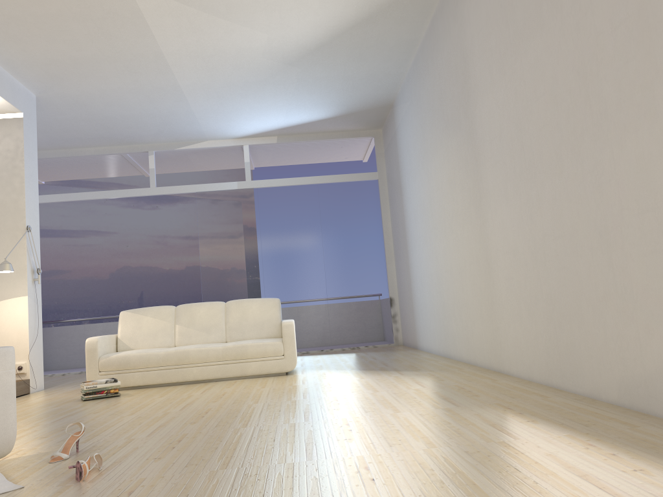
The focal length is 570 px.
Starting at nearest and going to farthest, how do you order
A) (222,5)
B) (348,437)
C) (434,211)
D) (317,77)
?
(348,437)
(222,5)
(434,211)
(317,77)

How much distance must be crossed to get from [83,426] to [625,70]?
127 inches

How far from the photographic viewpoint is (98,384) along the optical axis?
5.31 m

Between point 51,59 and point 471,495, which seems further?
point 51,59

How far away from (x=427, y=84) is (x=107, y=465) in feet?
16.9

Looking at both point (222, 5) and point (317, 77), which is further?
point (317, 77)

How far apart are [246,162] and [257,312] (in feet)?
11.7

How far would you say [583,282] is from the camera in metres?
3.26

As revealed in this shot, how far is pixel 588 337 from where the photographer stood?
3245 millimetres

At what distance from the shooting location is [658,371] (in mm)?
2635

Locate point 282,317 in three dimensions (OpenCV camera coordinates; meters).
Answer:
(-0.78, 1.10, 9.20)

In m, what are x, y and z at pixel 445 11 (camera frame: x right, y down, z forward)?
(1.09, -2.27, 5.50)

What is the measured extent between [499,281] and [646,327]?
1910mm

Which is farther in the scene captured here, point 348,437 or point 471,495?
point 348,437

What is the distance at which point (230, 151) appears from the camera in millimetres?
9854

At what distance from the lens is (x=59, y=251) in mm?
12909

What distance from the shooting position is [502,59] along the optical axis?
4179 millimetres

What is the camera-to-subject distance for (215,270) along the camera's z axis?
9.22 meters

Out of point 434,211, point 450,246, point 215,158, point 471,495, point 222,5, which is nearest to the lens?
point 471,495

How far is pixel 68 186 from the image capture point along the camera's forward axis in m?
13.7

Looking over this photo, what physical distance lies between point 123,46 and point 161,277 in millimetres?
9146

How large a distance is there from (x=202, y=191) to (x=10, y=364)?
22.2ft

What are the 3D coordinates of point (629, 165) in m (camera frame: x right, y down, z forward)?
(1.42, -0.39, 2.74)
